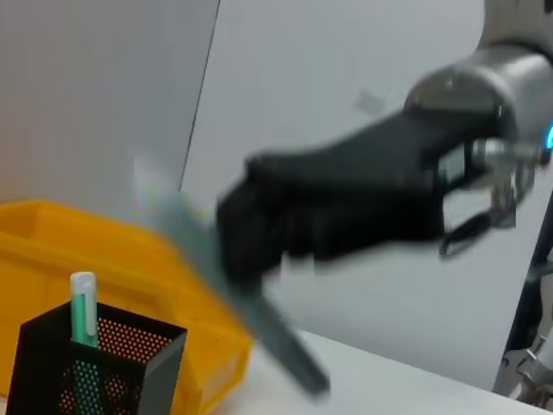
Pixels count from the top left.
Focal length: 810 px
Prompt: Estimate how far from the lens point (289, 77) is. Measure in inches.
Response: 36.8 in

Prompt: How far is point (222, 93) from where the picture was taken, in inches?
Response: 37.6 in

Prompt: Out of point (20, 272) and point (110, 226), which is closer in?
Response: point (20, 272)

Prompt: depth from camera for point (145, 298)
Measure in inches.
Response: 20.5 in

